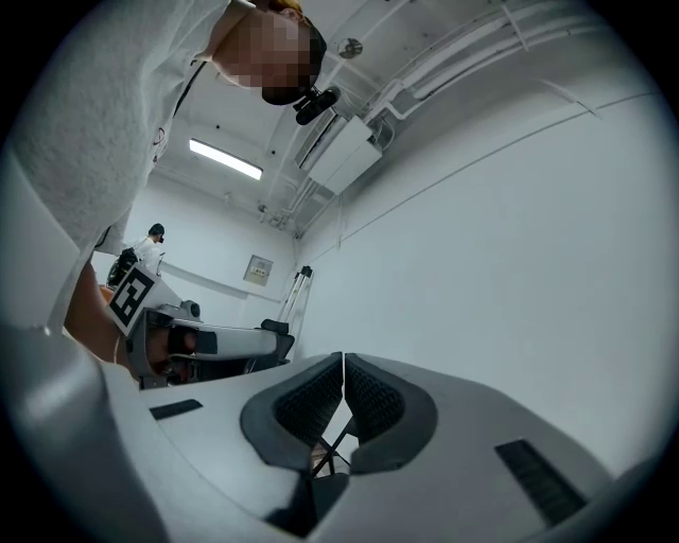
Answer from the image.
The camera's distance to pixel column 395, row 203 comes out to 138 cm.
The camera's distance to pixel column 309, row 129 comes out to 177 cm.
The camera's distance to pixel column 254, row 135 comes out to 187 cm.
The camera's distance to pixel column 331, row 160 comes out to 172 cm.
The camera's distance to pixel column 444, row 328 comes out to 70 cm.
